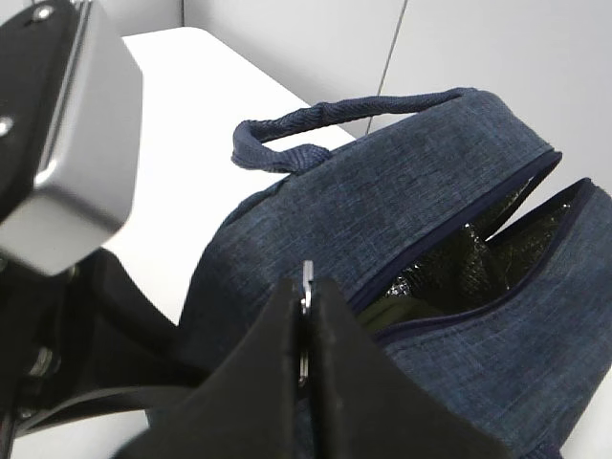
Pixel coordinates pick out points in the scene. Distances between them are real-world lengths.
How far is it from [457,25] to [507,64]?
0.066 m

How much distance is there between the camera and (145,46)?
66.7cm

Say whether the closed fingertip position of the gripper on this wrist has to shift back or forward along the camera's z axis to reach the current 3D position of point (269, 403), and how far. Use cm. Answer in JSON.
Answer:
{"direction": "back", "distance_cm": 5.3}

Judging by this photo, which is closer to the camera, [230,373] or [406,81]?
[230,373]

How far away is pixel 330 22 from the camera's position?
59.6 cm

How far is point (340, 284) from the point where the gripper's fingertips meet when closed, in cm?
4.3

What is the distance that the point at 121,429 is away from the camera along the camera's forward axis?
289 mm

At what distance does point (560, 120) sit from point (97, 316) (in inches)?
16.57

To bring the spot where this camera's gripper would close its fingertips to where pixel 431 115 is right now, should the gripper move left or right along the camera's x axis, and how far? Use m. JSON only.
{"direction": "right", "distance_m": 0.052}

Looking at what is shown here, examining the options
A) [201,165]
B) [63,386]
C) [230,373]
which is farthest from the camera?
[201,165]

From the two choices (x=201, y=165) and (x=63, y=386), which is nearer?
(x=63, y=386)

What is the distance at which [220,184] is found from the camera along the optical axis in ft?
1.546

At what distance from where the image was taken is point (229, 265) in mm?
154

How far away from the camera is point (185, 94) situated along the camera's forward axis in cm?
58.9

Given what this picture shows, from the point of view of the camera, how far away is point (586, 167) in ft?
1.384

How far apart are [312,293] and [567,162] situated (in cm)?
40.8

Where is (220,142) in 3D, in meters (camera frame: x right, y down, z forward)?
(-0.098, -0.077, 0.522)

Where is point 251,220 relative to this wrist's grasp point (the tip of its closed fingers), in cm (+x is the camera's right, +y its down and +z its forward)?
(-1.8, -2.3, 3.7)

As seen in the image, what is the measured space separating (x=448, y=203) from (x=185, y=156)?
0.361 meters

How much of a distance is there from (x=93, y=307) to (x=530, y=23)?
42.4cm

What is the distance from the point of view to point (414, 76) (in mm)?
530

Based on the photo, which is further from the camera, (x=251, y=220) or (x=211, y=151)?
(x=211, y=151)

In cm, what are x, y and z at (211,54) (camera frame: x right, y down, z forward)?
(-13.8, -22.6, 67.7)

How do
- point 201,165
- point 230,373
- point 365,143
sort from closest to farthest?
point 230,373 < point 365,143 < point 201,165

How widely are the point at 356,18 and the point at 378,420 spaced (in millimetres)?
567

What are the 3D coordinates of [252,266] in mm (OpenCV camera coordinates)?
(-18, 18, 152)

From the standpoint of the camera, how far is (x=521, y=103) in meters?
0.448
